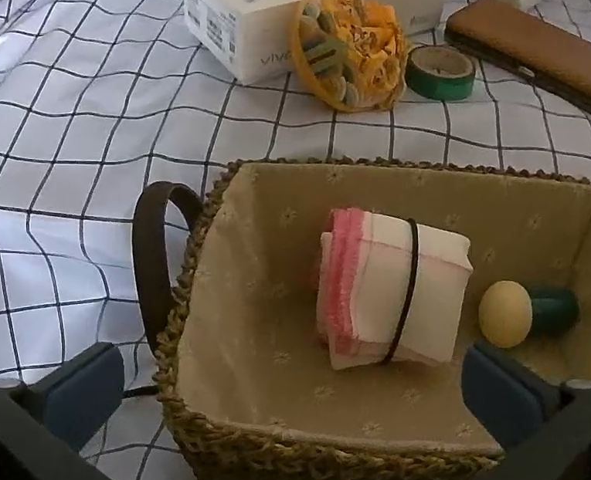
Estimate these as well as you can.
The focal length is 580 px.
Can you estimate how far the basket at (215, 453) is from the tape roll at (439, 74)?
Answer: around 27.9 centimetres
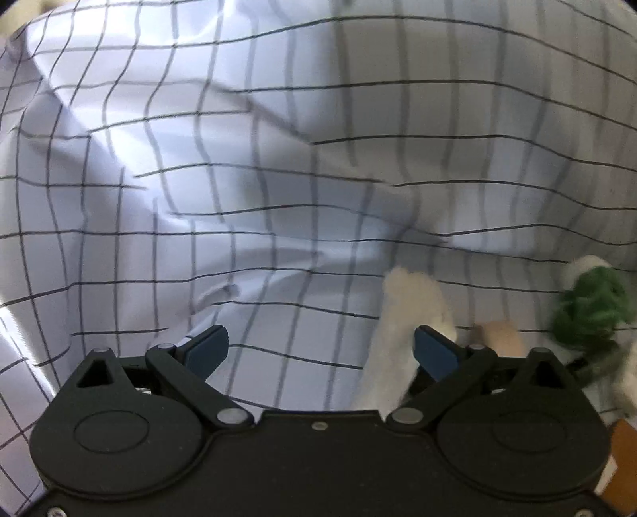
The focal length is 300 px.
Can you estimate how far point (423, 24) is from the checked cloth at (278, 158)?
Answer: around 12.8 centimetres
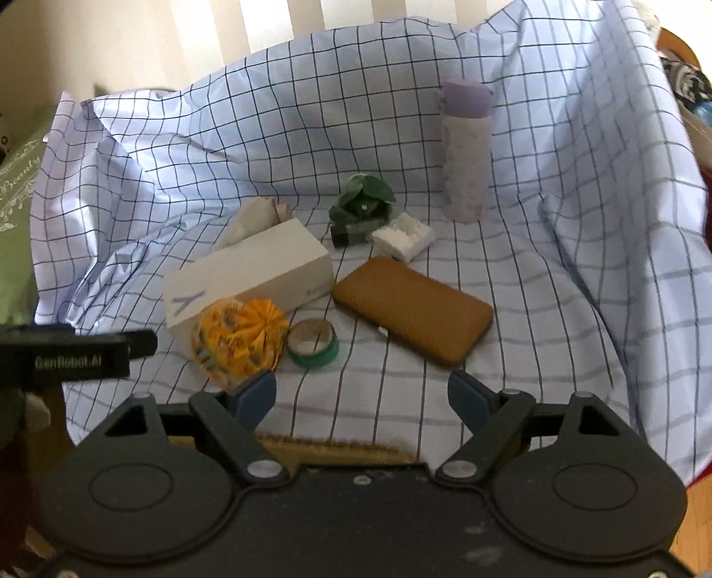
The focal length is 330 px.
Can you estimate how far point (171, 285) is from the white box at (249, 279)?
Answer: around 9.9 centimetres
